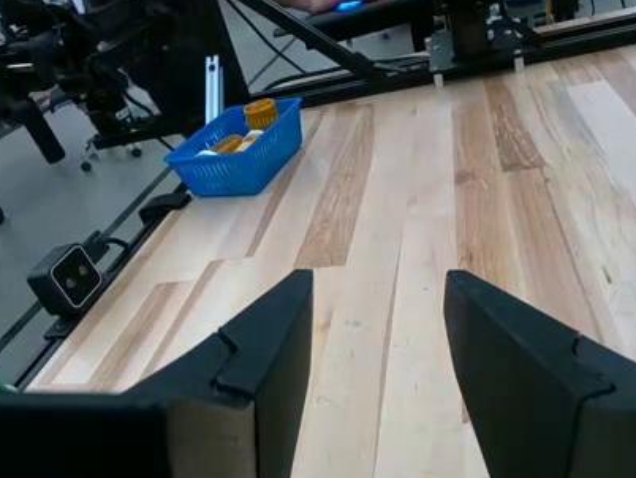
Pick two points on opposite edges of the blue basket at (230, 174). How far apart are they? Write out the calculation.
True span ≈ 16.3 cm
Opposite edges: (190, 190), (298, 108)
Span in the image = √((298 - 190)² + (190 - 108)²) = 136 px
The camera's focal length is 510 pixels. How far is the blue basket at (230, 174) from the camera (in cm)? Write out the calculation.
Distance = focal length × true span / span in the image = 510 × 16.3 / 136 = 61.1 cm
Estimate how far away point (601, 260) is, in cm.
34.4
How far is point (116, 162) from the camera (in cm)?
397.6
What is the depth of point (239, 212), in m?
0.547
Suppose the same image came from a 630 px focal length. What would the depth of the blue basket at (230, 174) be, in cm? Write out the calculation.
Distance = focal length × true span / span in the image = 630 × 16.3 / 136 = 75.5 cm
